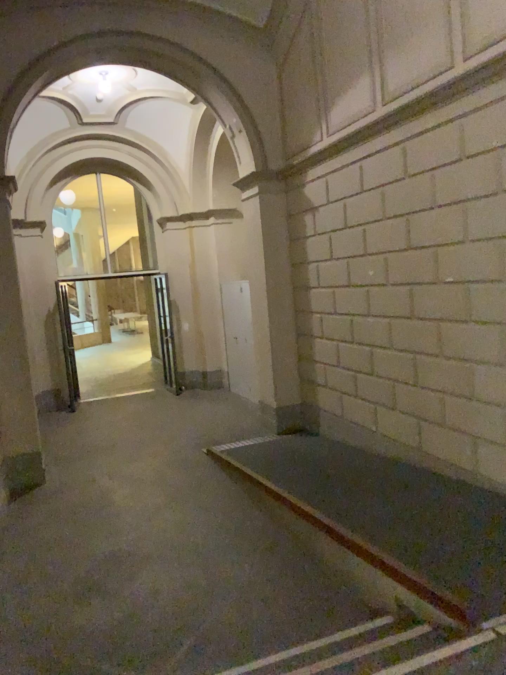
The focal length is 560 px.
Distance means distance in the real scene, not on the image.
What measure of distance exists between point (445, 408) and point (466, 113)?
6.97 feet

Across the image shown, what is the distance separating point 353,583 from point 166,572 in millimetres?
1273

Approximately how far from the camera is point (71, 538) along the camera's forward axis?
4.38 m

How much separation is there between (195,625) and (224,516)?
138 cm

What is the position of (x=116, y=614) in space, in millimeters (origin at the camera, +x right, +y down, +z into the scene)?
(-822, 1660, 3340)

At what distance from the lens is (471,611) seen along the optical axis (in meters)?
2.44

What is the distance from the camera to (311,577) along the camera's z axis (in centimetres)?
357

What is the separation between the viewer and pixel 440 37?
3926 mm

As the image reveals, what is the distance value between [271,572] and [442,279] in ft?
7.88

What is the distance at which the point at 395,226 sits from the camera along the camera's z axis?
4676mm

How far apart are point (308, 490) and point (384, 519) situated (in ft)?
3.13

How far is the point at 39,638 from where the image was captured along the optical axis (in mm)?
3186

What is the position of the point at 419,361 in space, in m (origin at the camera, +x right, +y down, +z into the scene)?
(1.35, 0.21, 4.61)

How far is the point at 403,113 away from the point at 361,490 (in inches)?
115

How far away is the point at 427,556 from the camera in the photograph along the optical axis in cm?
301

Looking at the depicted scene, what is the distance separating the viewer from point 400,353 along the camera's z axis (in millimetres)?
4867

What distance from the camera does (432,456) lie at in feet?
14.9

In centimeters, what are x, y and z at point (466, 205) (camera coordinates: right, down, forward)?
(145, -89, 383)
